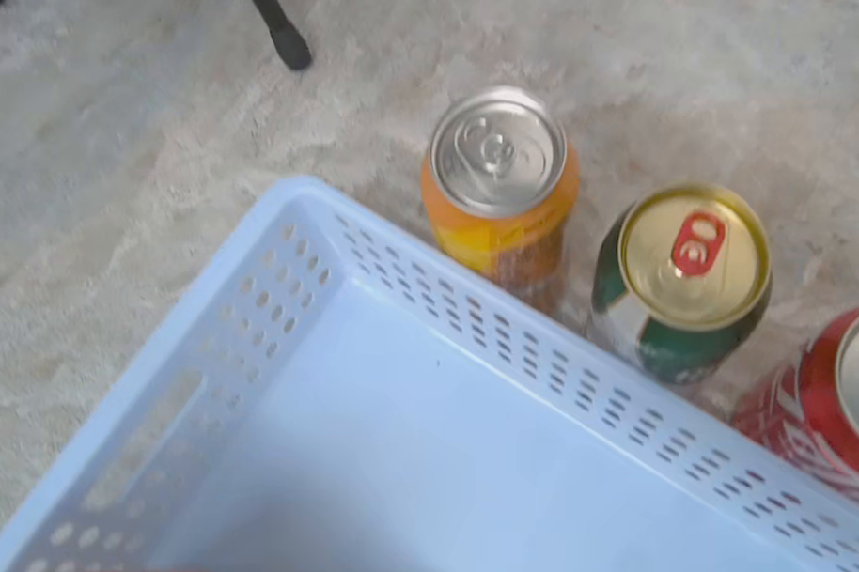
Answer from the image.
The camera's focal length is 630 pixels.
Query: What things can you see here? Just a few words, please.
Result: Drink cans and a plastic basket
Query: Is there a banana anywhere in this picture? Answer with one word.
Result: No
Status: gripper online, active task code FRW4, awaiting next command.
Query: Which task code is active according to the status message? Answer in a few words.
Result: Task code FRW4
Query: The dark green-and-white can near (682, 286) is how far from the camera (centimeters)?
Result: Looks like 23 cm.
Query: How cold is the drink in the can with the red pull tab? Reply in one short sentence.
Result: I can't tell its temperature from a photo.
